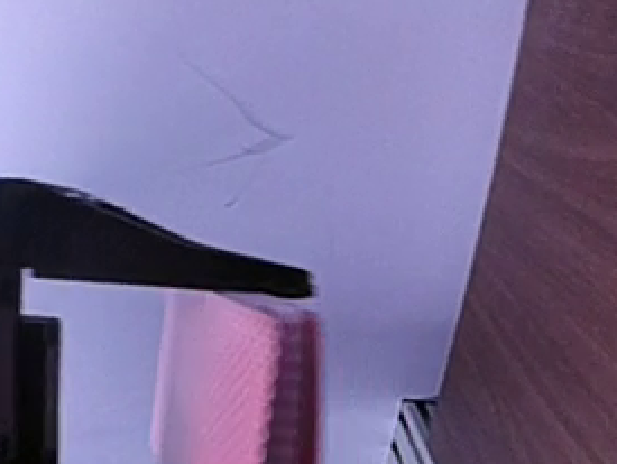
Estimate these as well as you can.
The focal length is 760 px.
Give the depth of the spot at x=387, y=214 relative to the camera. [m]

0.583 metres.

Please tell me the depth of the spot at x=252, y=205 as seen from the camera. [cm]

About 57.3 centimetres.

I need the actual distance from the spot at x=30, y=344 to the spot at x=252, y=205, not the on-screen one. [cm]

They're about 37.5 centimetres apart.

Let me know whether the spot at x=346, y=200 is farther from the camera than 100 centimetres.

no

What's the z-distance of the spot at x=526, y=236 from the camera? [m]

That's 0.453 metres.

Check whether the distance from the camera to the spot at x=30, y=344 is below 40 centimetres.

yes

